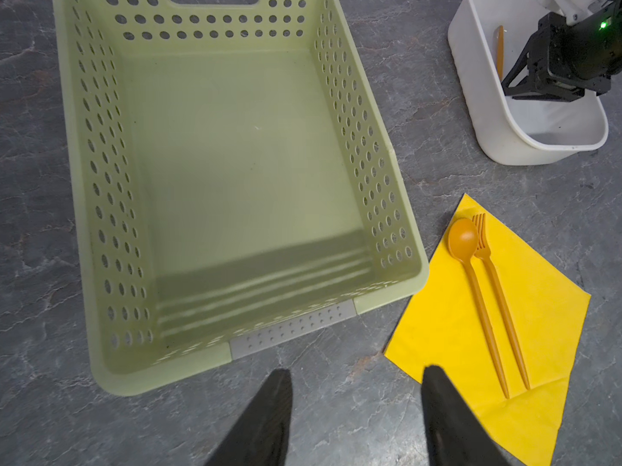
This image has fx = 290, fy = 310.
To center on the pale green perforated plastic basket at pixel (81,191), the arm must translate left.
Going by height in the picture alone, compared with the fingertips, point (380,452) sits lower.
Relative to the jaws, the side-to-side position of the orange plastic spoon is 4.9 inches to the right.
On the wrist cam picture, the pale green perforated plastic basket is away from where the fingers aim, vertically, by 1.0 inches up.
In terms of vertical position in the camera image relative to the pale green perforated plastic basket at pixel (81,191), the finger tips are further down.
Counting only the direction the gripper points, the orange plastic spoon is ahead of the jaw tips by 8.4 inches.
